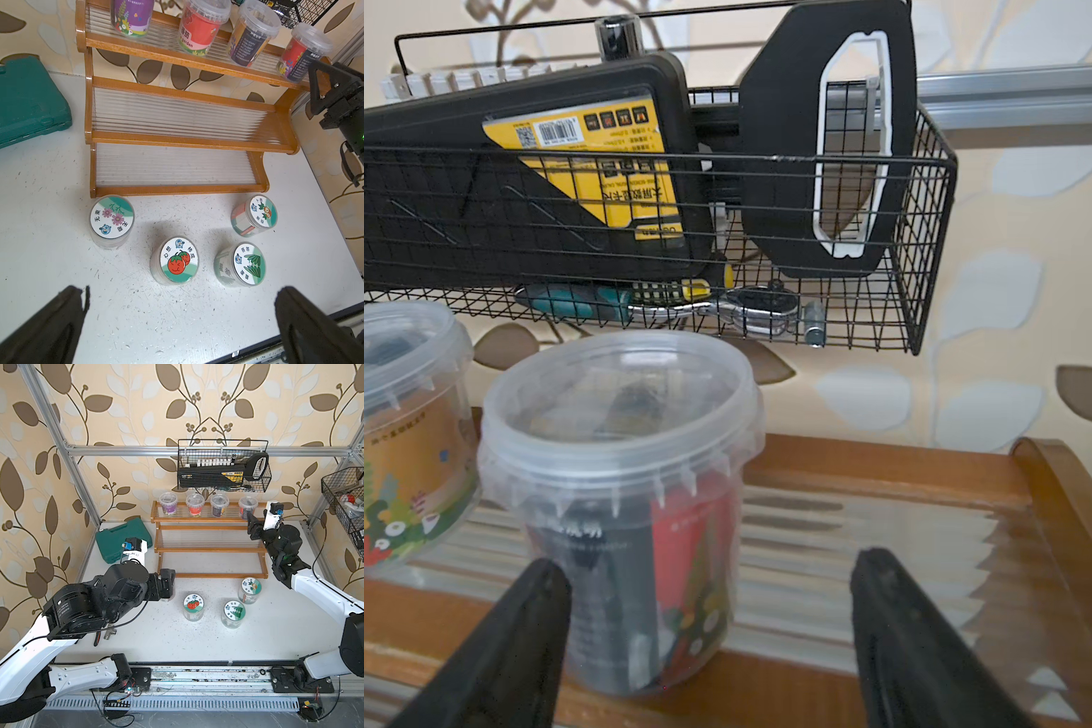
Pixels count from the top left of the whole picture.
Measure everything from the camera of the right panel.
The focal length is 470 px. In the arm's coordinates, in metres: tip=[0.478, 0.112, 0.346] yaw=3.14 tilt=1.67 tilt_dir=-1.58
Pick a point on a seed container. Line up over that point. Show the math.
Seed container: at (621, 501)
Spot straight below the gripper: (719, 726)
Error right in the picture ≈ -0.015 m
Error up in the picture ≈ 0.007 m
Picture right, in the arm's axes = (cos(yaw), sin(yaw)) = (cos(3.14), sin(3.14)) = (-1.000, 0.002)
Picture up, in the arm's axes = (-sin(yaw), cos(yaw)) = (-0.002, -1.000)
Move = error right · picture right + error up · picture up = -0.015 · (-1.000, 0.002) + 0.007 · (-0.002, -1.000) = (0.015, -0.007) m
Goal = tip + move = (0.478, 0.112) + (0.015, -0.007) = (0.493, 0.105) m
Distance to move = √(0.015² + (-0.007)²) = 0.017 m
Lined up to begin with (within 0.02 m)? 0.017 < 0.02, so yes
